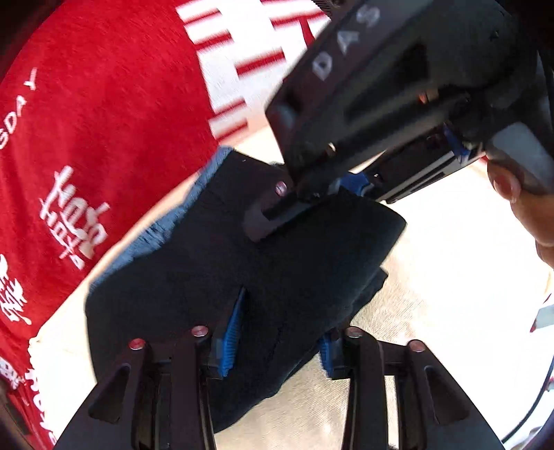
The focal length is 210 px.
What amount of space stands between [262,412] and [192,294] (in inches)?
4.57

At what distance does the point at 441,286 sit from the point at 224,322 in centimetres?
17.5

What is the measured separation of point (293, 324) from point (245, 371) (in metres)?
0.041

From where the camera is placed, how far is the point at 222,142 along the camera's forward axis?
303 millimetres

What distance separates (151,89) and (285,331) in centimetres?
28.7

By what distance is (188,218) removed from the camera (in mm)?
197

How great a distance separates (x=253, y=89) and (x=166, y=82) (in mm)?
123

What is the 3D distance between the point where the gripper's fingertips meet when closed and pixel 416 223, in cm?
14.3

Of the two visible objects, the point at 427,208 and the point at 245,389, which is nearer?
the point at 245,389

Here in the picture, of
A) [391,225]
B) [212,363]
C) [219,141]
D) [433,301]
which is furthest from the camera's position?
[219,141]

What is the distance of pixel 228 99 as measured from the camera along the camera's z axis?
0.246m

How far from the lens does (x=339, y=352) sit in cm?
7.5

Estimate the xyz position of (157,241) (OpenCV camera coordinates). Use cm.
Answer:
(-12.4, 0.6, 19.4)

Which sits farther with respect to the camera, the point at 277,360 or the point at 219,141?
the point at 219,141

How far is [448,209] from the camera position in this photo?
166 mm

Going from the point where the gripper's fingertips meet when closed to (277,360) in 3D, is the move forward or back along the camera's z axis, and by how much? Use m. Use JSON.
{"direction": "back", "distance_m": 0.026}

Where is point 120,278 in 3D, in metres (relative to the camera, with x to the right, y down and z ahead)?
(-0.165, 0.046, 0.176)

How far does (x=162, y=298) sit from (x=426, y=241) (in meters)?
0.241

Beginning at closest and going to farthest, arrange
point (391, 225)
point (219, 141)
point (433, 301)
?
point (391, 225) < point (433, 301) < point (219, 141)

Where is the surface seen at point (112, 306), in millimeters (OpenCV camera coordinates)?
(-169, 73, 160)

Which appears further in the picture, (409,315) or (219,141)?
(219,141)

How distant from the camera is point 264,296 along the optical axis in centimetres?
12.2

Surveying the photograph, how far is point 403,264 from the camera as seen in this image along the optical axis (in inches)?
6.25

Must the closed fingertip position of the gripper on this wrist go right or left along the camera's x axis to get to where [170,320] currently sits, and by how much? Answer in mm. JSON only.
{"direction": "left", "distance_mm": 88}

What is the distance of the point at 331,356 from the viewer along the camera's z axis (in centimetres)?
7.4

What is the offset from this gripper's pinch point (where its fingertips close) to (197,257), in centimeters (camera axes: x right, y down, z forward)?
(-6.7, -1.6, 3.9)

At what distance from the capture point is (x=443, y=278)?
14.4 centimetres
